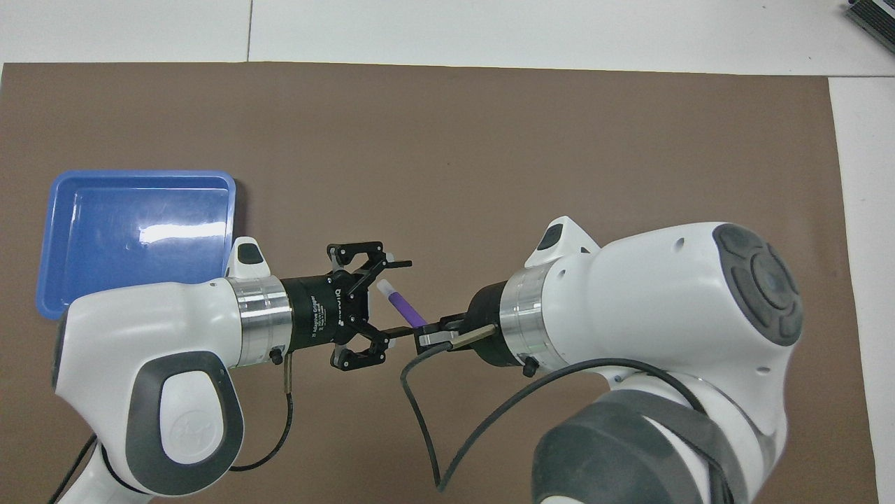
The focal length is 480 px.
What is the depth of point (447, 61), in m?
0.935
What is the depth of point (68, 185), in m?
0.878
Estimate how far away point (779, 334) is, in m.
0.247
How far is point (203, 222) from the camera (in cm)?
88.5
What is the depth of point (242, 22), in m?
0.940
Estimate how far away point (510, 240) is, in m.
0.888
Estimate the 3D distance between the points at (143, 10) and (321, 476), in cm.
94.9
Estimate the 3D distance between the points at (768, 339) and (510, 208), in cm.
66.5
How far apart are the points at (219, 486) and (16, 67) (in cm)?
88.7
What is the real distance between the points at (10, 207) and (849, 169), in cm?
158.4
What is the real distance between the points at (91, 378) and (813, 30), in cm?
128.5
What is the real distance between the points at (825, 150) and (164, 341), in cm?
113.3
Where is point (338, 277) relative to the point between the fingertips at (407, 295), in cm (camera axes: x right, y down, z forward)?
-7.0, -2.7, -7.6
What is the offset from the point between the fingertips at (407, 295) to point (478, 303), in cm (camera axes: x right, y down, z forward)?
7.8, -1.1, -19.1
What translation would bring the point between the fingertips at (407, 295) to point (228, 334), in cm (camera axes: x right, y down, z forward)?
-14.3, 1.8, -18.3
